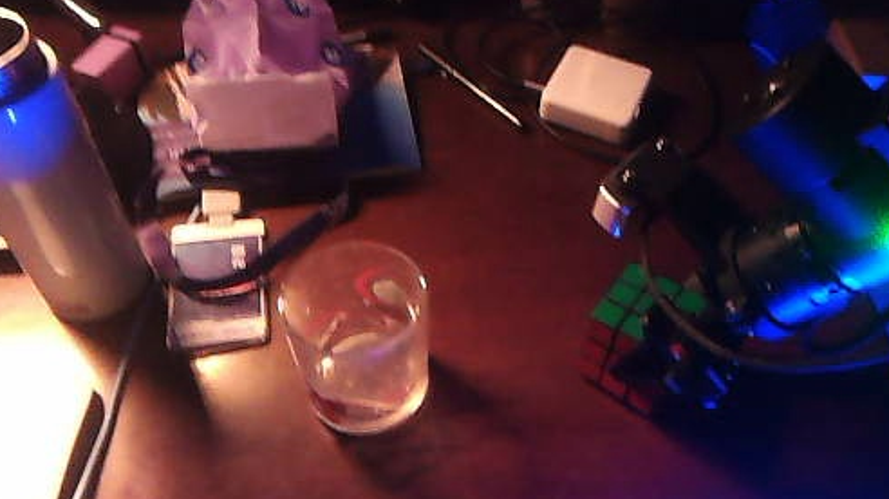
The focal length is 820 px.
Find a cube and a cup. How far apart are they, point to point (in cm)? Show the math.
Cube: pixel (626, 338), depth ≈ 48.1 cm
Cup: pixel (353, 357), depth ≈ 44.4 cm
Gap in the image plane ≈ 15.1 cm
Depth gap = 48.1 - 44.4 = 3.7 cm
Distance = √(gap in the image plane² + depth gap²) = √(15.1² + 3.7²) = 15.5 cm
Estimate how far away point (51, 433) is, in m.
0.469
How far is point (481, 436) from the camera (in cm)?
50.0
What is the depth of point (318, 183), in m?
0.620
